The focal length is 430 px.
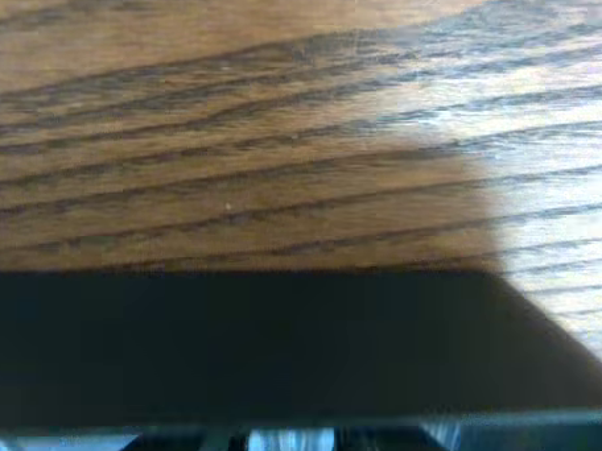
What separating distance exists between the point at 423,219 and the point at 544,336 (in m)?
0.03

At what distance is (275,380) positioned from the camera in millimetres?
66

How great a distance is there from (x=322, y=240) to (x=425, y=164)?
2.6 cm

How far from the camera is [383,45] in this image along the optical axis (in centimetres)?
7.2

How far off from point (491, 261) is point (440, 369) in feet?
0.14

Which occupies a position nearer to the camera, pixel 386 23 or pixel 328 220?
pixel 386 23

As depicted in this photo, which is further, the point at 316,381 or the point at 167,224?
the point at 167,224

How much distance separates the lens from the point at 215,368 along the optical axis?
67 millimetres

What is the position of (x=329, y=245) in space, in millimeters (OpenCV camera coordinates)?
(6, 4, 95)

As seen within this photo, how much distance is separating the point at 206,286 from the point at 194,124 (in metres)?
0.03

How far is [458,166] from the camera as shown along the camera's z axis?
0.09 meters

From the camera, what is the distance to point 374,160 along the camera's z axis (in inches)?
3.31

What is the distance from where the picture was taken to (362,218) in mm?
91

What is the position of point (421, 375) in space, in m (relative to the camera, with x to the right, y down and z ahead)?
(0.019, 0.023, 0.068)

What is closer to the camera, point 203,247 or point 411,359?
point 411,359

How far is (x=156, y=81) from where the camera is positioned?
0.07 metres

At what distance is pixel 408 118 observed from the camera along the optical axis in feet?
0.26

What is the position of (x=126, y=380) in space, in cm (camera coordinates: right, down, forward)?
(-2.6, 2.3, 6.4)

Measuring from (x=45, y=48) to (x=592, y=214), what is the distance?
0.11 m

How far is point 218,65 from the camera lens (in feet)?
0.24
